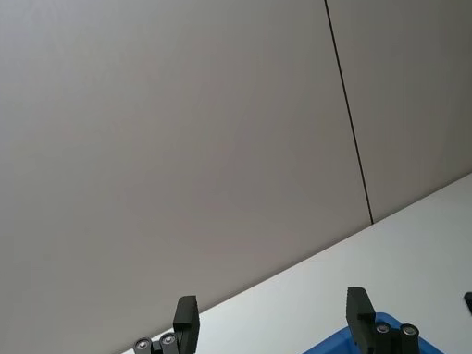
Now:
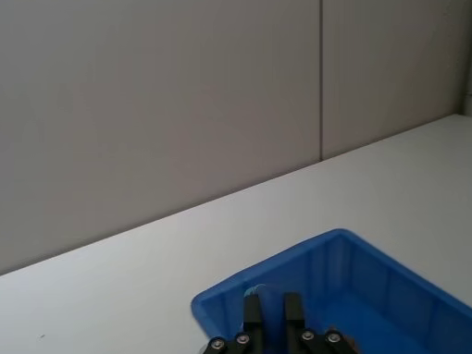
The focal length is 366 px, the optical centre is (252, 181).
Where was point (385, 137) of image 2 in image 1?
[440, 187]
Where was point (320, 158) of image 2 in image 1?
[371, 221]
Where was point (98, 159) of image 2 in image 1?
[155, 258]
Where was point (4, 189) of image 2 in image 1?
[80, 295]
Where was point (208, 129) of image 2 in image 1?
[251, 214]
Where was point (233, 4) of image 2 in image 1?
[257, 101]
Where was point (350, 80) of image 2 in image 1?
[388, 141]
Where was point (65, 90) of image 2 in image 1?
[121, 204]
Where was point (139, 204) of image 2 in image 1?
[196, 293]
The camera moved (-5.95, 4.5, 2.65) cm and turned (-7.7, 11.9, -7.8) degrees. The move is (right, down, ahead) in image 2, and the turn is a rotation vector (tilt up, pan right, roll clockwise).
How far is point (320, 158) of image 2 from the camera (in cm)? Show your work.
Match in image 1: (371, 221)
Lens distortion: small
Without the rotation = (371, 221) rotated by (7.7, -11.9, 7.8) degrees = (288, 181)
Parallax in x = 288 - 320 = -32 px
Pixels from centre = 288 - 252 = 36 px
Depth = (focal length * move right - pixels from centre * move ahead) / parallax = (366 * (-5.95) - 36 * 2.65) / (-32) = (-2177.7 - 95.4) / (-32) = -2273.1 / (-32) = 71.0 cm
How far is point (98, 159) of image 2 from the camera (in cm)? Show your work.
Match in image 1: (155, 258)
Lens distortion: small
Without the rotation = (155, 258) rotated by (7.7, -11.9, 7.8) degrees = (63, 192)
Parallax in x = 63 - 98 = -35 px
Pixels from centre = 63 - 252 = -189 px
Depth = (focal length * move right - pixels from centre * move ahead) / parallax = (366 * (-5.95) - (-189) * 2.65) / (-35) = (-2177.7 - (-500.85)) / (-35) = -1676.85 / (-35) = 47.9 cm
